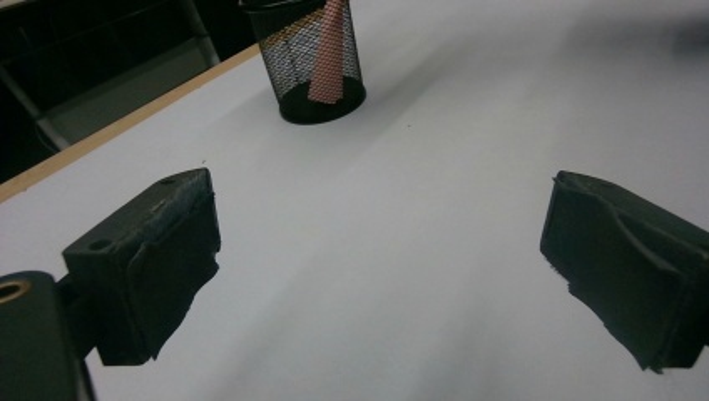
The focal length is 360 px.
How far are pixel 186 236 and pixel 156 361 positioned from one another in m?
0.123

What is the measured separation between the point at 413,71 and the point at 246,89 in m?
0.185

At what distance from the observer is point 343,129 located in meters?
0.297

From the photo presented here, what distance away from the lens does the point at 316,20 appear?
26.4 centimetres

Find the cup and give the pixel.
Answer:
(313, 57)

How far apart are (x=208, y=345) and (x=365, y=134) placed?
0.184 meters

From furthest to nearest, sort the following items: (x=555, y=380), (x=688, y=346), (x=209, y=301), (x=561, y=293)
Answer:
(x=209, y=301), (x=561, y=293), (x=555, y=380), (x=688, y=346)

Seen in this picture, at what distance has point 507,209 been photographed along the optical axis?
0.655 ft

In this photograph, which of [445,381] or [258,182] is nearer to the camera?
[445,381]

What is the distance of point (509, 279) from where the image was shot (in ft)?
0.545

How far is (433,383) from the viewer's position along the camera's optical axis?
138mm

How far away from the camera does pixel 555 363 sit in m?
0.136

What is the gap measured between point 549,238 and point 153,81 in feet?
6.335

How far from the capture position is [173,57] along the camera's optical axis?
66.84 inches

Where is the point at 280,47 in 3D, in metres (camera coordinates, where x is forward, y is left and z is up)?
(0.279, 0.056, 0.118)

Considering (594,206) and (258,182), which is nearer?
(594,206)

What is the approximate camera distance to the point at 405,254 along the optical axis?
188 mm

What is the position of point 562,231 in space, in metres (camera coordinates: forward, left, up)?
(0.084, -0.049, -0.007)
